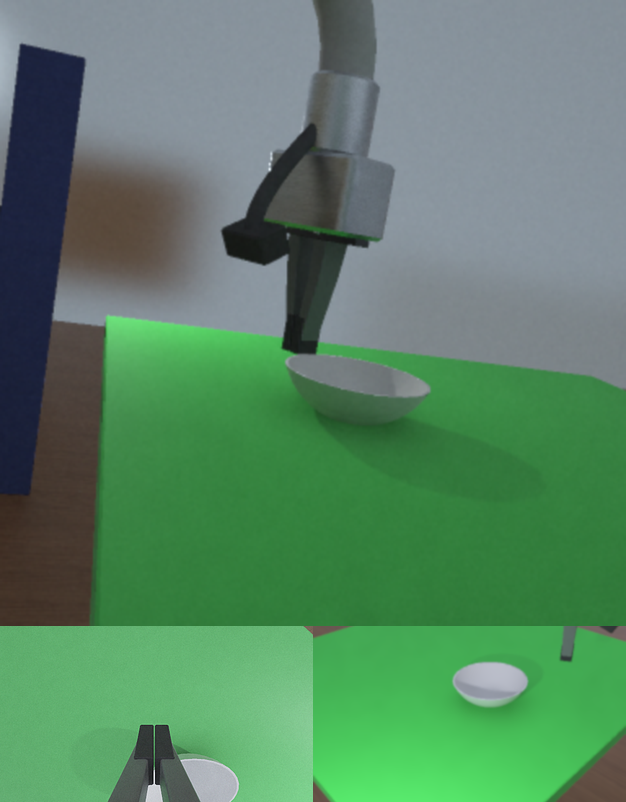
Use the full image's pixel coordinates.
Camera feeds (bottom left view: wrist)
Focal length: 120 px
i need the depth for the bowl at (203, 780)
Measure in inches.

Approximately 9.2 inches.

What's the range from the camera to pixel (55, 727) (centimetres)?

19.2 centimetres.

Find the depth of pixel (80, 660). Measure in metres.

Pixel (80, 660) sits about 0.147 metres away.

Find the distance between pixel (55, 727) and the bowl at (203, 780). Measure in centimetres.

Somewhere around 27.7 centimetres.

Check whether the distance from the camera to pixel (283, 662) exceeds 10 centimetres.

Yep.

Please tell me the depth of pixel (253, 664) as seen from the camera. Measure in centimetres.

Roughly 14.7 centimetres from the viewpoint.

